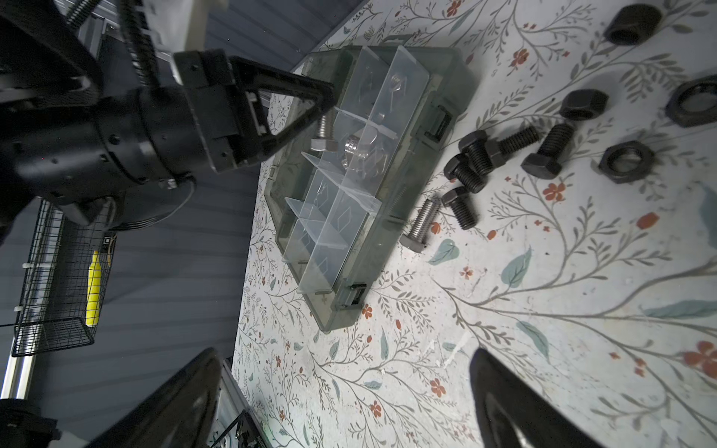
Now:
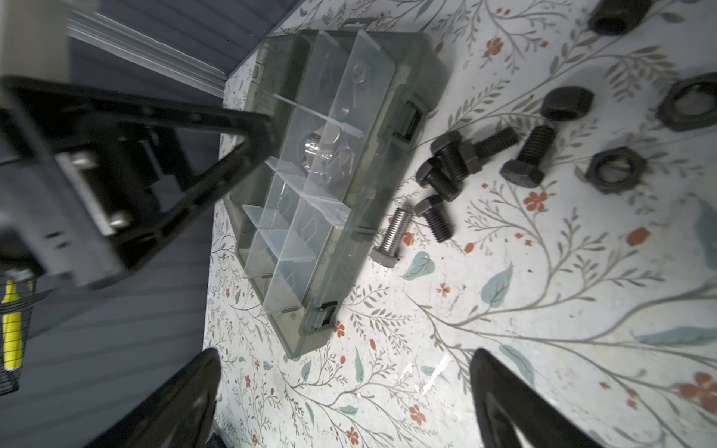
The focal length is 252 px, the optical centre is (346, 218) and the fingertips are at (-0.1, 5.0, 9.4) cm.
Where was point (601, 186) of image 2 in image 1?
[613, 176]
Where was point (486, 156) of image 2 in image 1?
[509, 152]
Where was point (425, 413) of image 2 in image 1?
[445, 385]
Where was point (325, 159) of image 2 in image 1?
[362, 157]
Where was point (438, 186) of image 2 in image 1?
[464, 179]
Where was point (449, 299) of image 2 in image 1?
[471, 281]
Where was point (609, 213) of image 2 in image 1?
[621, 200]
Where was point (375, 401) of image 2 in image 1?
[398, 376]
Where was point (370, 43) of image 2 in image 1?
[408, 57]
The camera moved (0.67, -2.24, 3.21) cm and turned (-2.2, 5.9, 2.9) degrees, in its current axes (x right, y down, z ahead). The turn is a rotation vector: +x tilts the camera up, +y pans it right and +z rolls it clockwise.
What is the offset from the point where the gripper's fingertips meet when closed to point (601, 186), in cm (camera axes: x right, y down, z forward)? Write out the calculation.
Same point in image 1: (613, 176)
Lens distortion: small
Without the rotation = (613, 176) rotated by (2.2, -5.9, -2.9) degrees = (563, 159)
Disparity in x = 563 - 601 = -38 px
Pixels from centre = 563 - 346 = 217 px
Depth = (focal length × move right - pixels from centre × move ahead) / disparity = (252 × 0.67 - 217 × 3.21) / (-38) = (168.84 - 696.57) / (-38) = -527.73 / (-38) = 13.9 cm
Right of the camera ≈ 14.2 cm
Down from the camera ≈ -1.6 cm
Offset = (right, down, depth) - fingertips = (14.2, -1.6, 13.9) - (-0.1, 5.0, 9.4) = (14.3, -6.6, 4.5) cm
Between the fingers? no
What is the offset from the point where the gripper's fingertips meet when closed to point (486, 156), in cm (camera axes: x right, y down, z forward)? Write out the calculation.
Same point in image 1: (509, 152)
Lens distortion: small
Without the rotation = (509, 152) rotated by (2.2, -5.9, -2.9) degrees = (472, 138)
Disparity in y = 138 - 156 = -18 px
Pixels from centre = 138 - 218 = -80 px
Depth = (focal length × move down - pixels from centre × move ahead) / disparity = (252 × (-2.24) - (-80) × 3.21) / (-18) = (-564.48 - (-256.8)) / (-18) = -307.68 / (-18) = 17.1 cm
Right of the camera ≈ 9.6 cm
Down from the camera ≈ -4.0 cm
Offset = (right, down, depth) - fingertips = (9.6, -4.0, 17.1) - (-0.1, 5.0, 9.4) = (9.7, -9.0, 7.7) cm
Between the fingers? no
